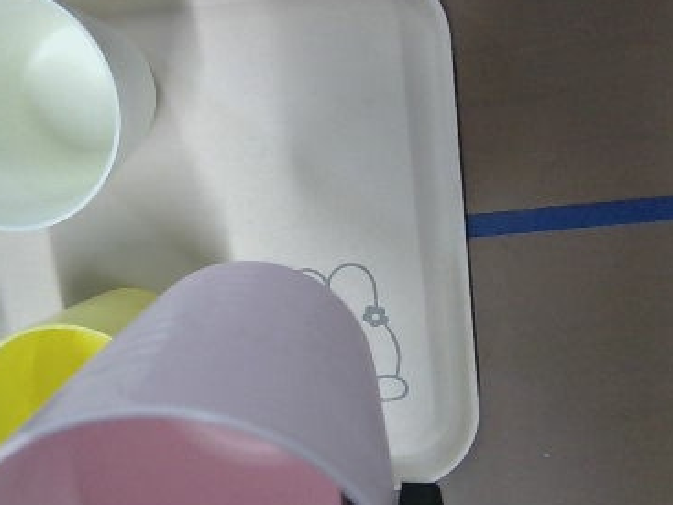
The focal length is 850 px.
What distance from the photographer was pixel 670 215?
35.0 centimetres

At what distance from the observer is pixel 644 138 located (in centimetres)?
34.2

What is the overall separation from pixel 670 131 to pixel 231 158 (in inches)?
7.02

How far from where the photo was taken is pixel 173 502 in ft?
0.630

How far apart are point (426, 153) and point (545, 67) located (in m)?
0.058

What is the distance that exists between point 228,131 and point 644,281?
185 millimetres

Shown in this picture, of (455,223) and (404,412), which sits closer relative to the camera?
(455,223)

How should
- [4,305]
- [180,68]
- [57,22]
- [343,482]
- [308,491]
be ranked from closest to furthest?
[343,482] < [308,491] < [57,22] < [180,68] < [4,305]

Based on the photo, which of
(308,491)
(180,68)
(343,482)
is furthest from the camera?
(180,68)

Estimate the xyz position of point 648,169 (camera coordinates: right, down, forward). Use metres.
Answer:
(0.127, -0.034, 0.346)

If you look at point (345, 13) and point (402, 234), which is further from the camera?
point (402, 234)

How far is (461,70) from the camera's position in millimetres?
340

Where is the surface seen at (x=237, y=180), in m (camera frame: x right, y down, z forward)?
(-0.041, -0.030, 0.355)

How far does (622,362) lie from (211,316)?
0.256m

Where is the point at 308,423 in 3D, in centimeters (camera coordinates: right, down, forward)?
(-0.4, 2.6, 13.1)

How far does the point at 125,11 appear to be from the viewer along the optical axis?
337mm

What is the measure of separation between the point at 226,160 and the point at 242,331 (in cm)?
20.8

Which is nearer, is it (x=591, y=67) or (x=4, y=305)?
(x=591, y=67)

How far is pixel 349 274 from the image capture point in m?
0.362

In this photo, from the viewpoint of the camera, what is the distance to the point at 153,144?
352 millimetres

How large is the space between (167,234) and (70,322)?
0.079 m

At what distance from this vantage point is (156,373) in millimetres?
135

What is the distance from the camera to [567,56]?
0.336 metres
